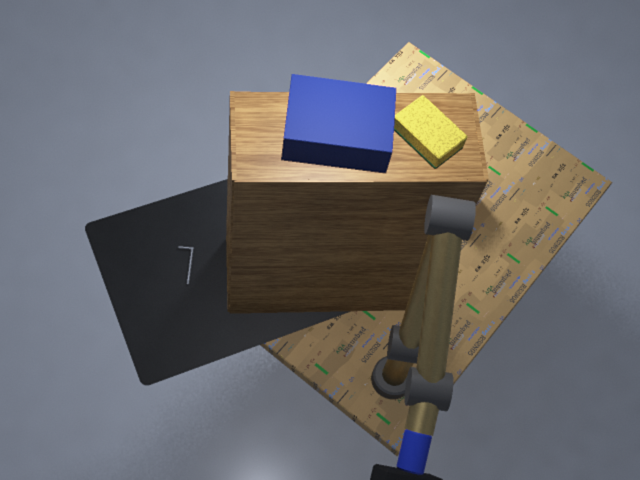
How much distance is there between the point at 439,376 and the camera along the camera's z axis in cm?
153.4

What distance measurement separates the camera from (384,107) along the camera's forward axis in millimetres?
1500

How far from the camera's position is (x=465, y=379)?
269.1 centimetres

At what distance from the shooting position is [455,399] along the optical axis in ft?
8.732

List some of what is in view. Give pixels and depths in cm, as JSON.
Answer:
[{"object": "box", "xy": [339, 124], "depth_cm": 147.8}]

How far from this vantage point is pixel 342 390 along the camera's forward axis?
189.0 cm

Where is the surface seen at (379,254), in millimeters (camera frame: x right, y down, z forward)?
(107, 26, 1742)

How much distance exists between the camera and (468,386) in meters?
2.683

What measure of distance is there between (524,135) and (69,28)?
1.620 metres

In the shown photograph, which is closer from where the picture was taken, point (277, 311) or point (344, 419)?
point (277, 311)

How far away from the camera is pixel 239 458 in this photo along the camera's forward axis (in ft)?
8.297

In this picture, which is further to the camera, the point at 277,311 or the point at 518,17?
the point at 518,17

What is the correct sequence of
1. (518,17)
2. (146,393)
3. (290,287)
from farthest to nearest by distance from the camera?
(518,17), (146,393), (290,287)

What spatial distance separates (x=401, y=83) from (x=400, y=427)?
2.688 feet

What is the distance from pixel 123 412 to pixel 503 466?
102.1 centimetres

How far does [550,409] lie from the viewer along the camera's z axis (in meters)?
2.675

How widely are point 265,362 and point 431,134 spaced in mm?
1284

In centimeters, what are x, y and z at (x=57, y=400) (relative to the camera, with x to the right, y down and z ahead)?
(-69.2, 42.3, 255.3)
